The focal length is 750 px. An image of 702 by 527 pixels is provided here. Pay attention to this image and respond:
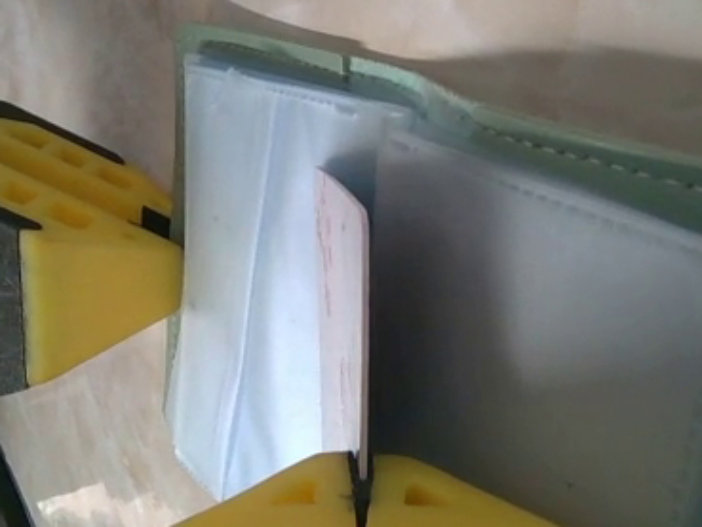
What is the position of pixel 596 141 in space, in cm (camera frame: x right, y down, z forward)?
(3.1, -1.5, 9.3)

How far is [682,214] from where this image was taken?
0.277ft

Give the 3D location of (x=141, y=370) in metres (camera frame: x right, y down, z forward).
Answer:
(-0.065, 0.033, 0.236)

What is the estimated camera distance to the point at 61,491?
0.336 metres

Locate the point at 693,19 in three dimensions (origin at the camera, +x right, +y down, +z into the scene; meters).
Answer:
(0.038, -0.027, 0.081)

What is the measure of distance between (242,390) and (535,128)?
88mm

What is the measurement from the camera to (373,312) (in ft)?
0.410

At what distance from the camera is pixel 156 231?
185mm

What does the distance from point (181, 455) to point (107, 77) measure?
11.9 cm

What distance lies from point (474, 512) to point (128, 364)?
0.189m

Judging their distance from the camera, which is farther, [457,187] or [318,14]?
[318,14]

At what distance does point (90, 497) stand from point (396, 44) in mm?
246

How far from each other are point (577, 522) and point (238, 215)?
3.48 inches

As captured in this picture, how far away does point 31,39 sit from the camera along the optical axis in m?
0.295

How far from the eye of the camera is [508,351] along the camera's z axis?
0.101 metres

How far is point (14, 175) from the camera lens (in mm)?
164

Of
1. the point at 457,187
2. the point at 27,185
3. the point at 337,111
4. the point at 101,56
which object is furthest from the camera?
the point at 101,56

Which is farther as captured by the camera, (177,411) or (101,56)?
(101,56)

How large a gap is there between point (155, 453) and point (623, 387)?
18.0 centimetres

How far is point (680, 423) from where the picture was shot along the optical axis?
0.269ft

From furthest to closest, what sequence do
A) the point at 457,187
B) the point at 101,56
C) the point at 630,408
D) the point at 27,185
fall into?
the point at 101,56 → the point at 27,185 → the point at 457,187 → the point at 630,408

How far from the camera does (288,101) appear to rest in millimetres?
137

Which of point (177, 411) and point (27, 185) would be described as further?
point (177, 411)
